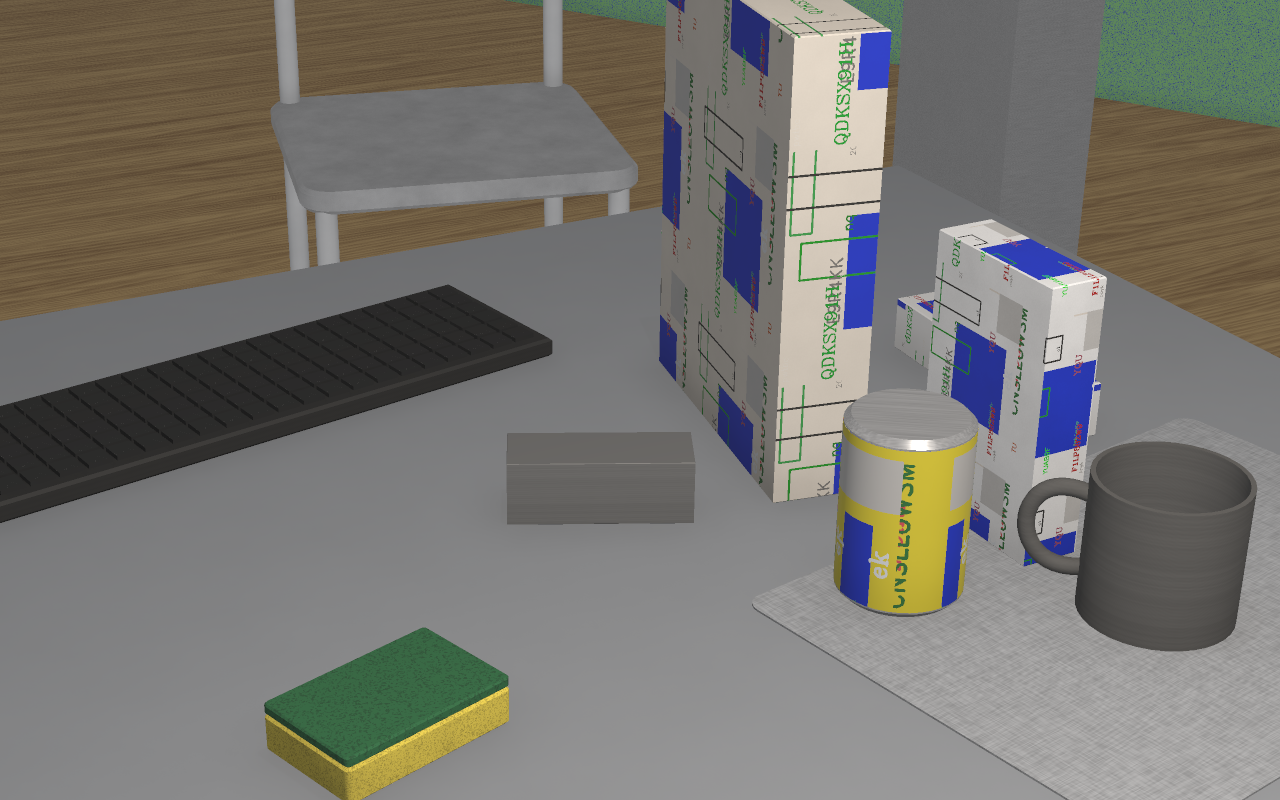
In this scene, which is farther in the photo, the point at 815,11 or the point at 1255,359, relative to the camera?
the point at 1255,359

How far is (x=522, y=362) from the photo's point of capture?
1.464m

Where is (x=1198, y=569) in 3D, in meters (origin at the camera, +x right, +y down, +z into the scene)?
(0.298, 0.090, 1.111)

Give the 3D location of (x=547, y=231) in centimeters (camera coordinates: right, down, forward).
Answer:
(-7.6, -13.8, 170.7)

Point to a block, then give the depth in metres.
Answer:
[600,478], 1.243 metres

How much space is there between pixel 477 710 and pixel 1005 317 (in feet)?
1.244

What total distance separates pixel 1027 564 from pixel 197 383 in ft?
1.840

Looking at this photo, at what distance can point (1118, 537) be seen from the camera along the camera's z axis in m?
1.119

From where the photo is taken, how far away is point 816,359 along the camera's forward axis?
1.249m

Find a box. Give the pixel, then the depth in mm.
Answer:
[772,225], 1226 mm

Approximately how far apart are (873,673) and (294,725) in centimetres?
30.8

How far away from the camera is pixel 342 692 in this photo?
1.035m

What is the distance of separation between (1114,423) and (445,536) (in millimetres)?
465

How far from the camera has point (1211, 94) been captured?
14.598ft

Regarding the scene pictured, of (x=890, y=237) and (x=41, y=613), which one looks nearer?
(x=41, y=613)

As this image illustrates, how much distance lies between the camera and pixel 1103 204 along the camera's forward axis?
3.951m

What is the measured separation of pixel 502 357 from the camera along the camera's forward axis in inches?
57.13

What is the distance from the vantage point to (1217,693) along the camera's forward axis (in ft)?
3.593

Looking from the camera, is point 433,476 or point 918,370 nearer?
point 433,476
